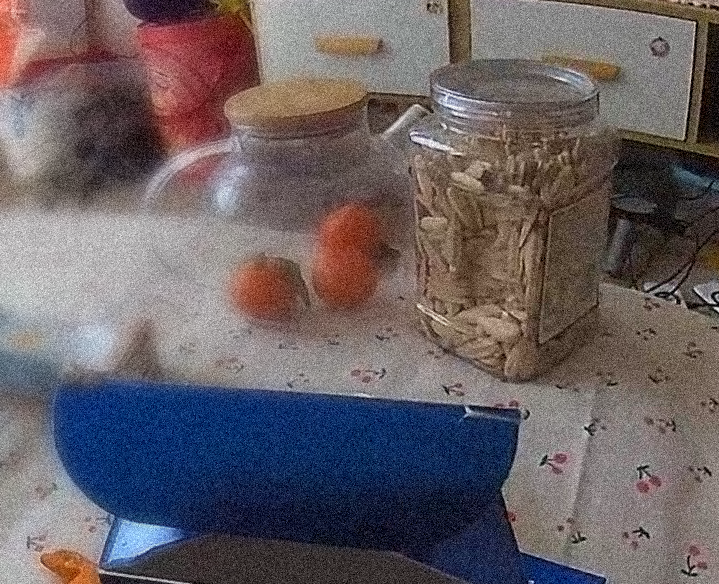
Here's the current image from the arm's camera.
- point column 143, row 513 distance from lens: 9.0 cm
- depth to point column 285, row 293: 41.0 cm
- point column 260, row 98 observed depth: 40.1 cm
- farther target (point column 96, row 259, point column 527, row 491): point column 96, row 259
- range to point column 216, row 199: 41.1 cm
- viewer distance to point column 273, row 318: 41.3 cm
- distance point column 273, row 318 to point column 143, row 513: 32.4 cm
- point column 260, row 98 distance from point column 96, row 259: 19.1 cm
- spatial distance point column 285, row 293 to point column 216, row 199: 7.1 cm
